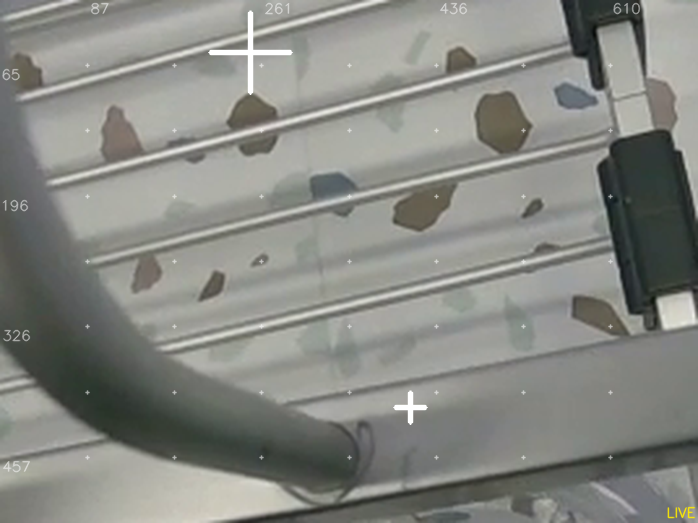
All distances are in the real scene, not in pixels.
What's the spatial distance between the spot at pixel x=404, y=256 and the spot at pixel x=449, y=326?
0.9 inches

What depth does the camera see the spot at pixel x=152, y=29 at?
12.7 inches

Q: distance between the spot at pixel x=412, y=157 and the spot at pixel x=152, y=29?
3.6 inches

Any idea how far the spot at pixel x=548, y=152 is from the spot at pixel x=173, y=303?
4.4 inches

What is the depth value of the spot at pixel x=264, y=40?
12.3 inches

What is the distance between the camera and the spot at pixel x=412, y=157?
11.3 inches

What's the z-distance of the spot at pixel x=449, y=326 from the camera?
10.7 inches

